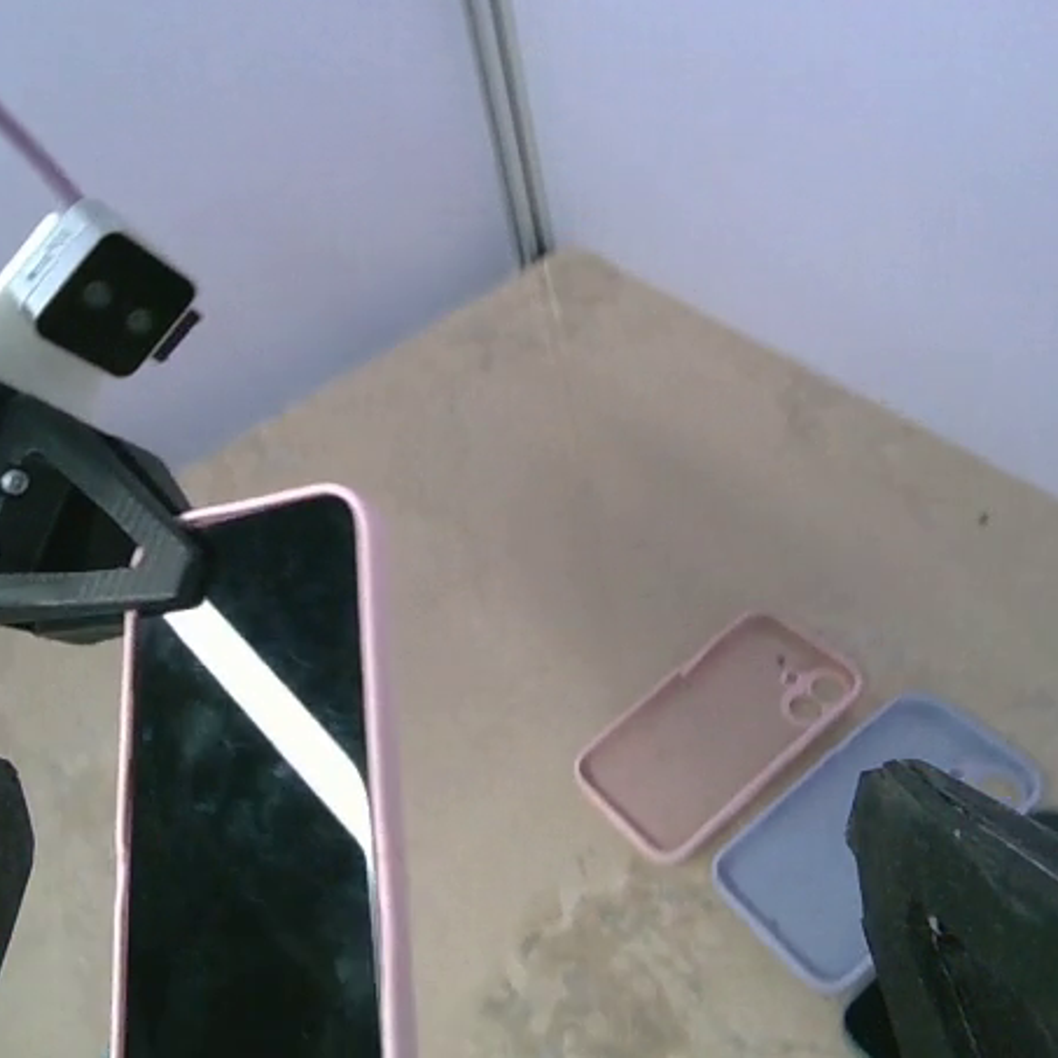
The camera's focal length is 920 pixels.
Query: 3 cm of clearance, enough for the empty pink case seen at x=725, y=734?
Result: No.
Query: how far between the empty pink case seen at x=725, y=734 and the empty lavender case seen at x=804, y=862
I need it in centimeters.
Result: 7.7 cm.
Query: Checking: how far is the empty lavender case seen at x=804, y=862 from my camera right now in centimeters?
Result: 43.1 cm.
